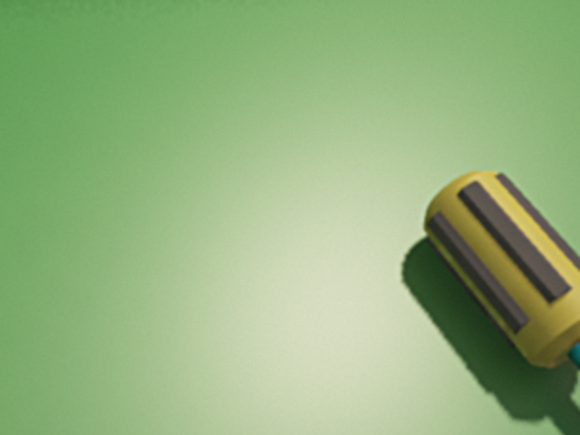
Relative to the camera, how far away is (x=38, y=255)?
0.208m

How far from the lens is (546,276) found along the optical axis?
20.1 cm

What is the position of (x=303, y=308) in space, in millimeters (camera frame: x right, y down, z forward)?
(3, 24, 214)

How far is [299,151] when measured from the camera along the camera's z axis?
0.813ft

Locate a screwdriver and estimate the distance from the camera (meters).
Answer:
[544,301], 0.201 meters

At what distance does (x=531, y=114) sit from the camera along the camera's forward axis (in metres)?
0.278

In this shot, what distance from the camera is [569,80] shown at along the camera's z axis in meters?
0.293

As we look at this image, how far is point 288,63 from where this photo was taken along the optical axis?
0.889 ft

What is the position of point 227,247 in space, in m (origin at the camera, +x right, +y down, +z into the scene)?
(-0.017, 0.008, 0.221)

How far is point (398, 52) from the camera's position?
0.285 metres

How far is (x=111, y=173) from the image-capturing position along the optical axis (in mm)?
229
